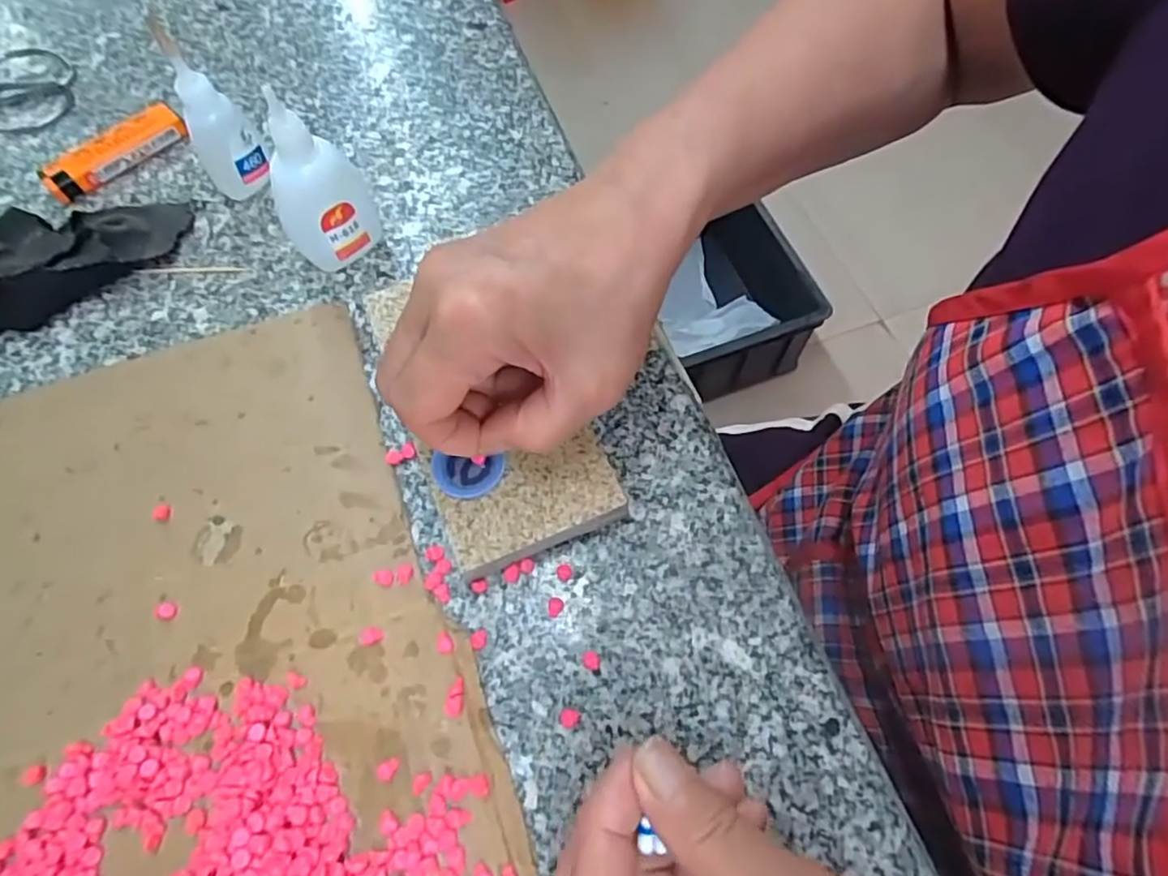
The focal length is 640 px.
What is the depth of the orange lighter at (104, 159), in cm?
36.9
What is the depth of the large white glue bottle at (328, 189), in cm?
31.3
